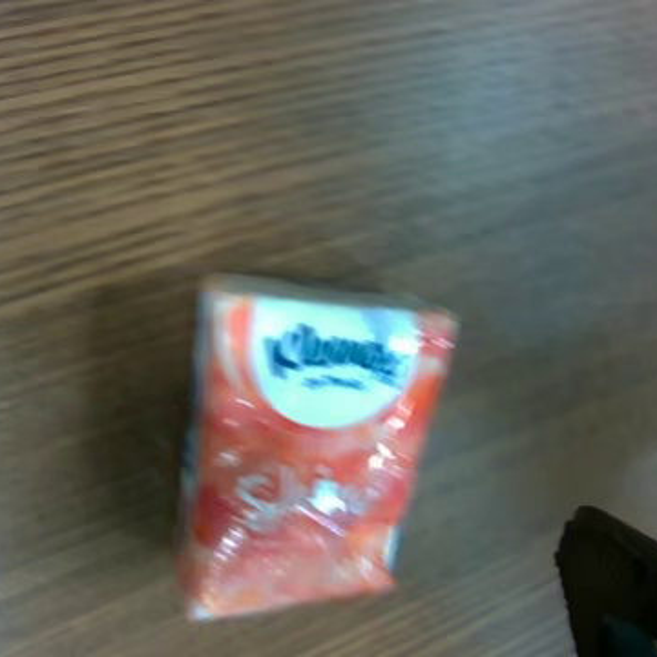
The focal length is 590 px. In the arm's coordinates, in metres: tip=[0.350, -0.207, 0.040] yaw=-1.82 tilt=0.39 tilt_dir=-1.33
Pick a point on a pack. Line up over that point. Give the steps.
Pack: at (311, 444)
Where the gripper would land: (222, 461)
Error right in the image ≈ 0.019 m
Error up in the image ≈ 0.003 m
Image right, in the arm's axes = (cos(yaw), sin(yaw)) = (cos(-1.82), sin(-1.82)) = (-0.247, -0.969)
Image up, in the arm's axes = (-sin(yaw), cos(yaw)) = (0.969, -0.247)
Move = error right × image right + error up × image up = 0.019 × (-0.247, -0.969) + 0.003 × (0.969, -0.247) = (-0.002, -0.019) m
New position = tip + move = (0.350, -0.207) + (-0.002, -0.019) = (0.348, -0.226) m
Distance to move = √((-0.002)² + (-0.019)²) = 0.019 m
Lined up already (within 0.02 m)? 0.019 < 0.02, so yes
